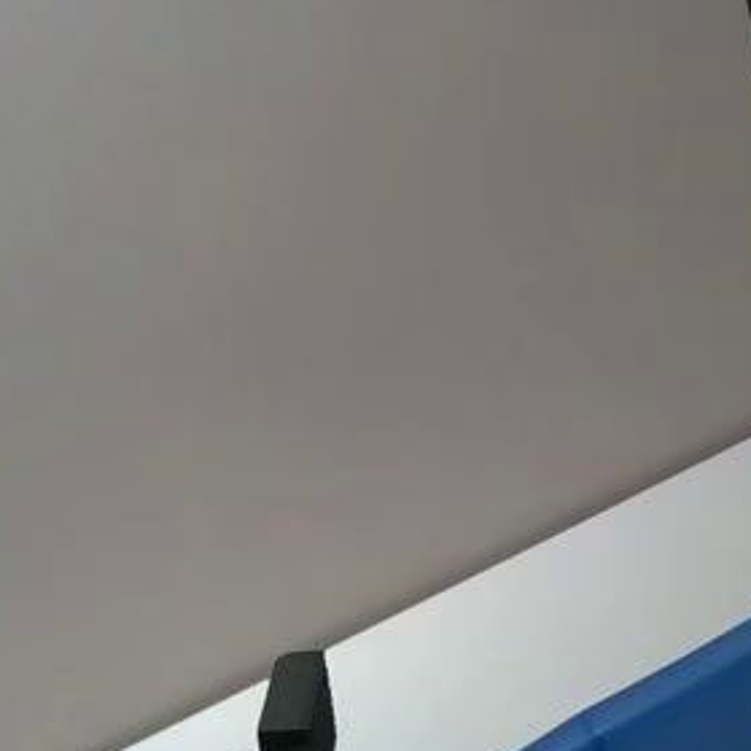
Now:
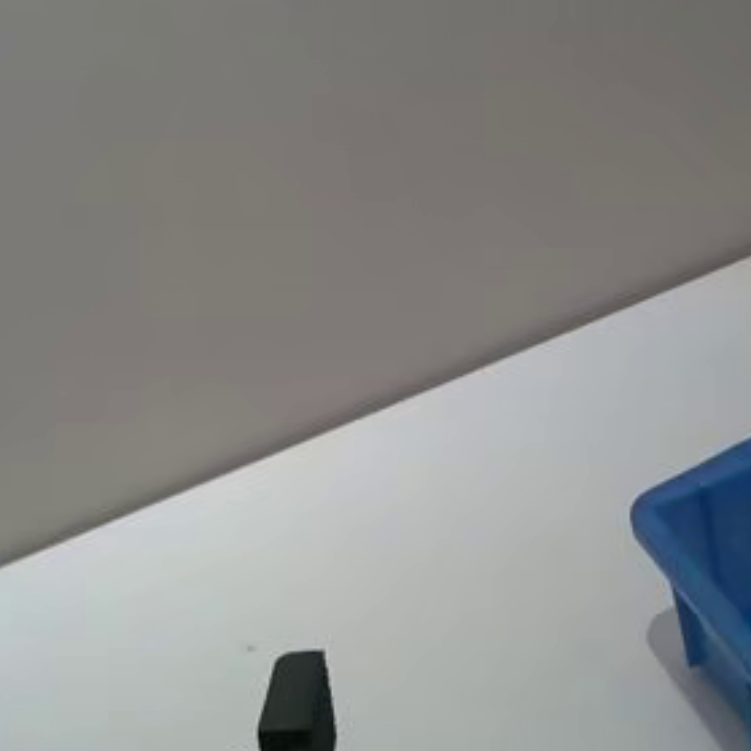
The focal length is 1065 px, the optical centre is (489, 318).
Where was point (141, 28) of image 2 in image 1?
out of view
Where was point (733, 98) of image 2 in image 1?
[599, 332]
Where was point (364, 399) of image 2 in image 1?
[224, 676]
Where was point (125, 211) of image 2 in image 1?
out of view
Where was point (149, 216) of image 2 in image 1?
out of view
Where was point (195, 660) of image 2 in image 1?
out of view
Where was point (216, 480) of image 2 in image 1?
out of view
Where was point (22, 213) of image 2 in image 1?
out of view
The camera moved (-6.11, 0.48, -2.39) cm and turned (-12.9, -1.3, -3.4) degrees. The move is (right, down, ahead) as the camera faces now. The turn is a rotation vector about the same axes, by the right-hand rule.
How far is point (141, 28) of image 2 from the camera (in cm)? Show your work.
Match in image 1: out of view, so can't triangulate
Depth ≈ 48.6 cm
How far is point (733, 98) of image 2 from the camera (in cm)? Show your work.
Match in image 1: (599, 332)
Lens distortion: small
Without the rotation = (599, 332) rotated by (12.9, 1.3, 3.4) degrees = (632, 96)
Shift in x = 632 - 733 = -101 px
Pixels from centre = 632 - 489 = 143 px
Depth = (focal length * move right - pixels from centre * move ahead) / shift = (1065 * (-6.11) - 143 * (-2.39)) / (-101) = (-6507.15 - (-341.77)) / (-101) = -6165.38 / (-101) = 61.0 cm
